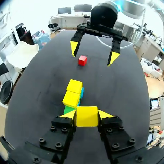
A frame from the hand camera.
Query: What depth does the camera see point <95, 141> at?
Result: 16.9 centimeters
Query: Estimate the camera's range to the stacked yellow cubes at <72, 93>.
Result: 16.2 centimeters
Query: So how far away from us is point <116, 69> in this picture?
Result: 31.7 centimeters
Query: Point <111, 123> — depth?
Result: 6.1 centimeters
Query: Distance of point <69, 124> from camera < 13 centimeters? True or false?
Result: True
Query: What is the distance between the camera and point <57, 73>?
Result: 29.8 centimeters
Query: I'm trying to figure out if point <99, 123> or point <88, 29> is closer to the camera. Which?
Result: Point <99, 123>
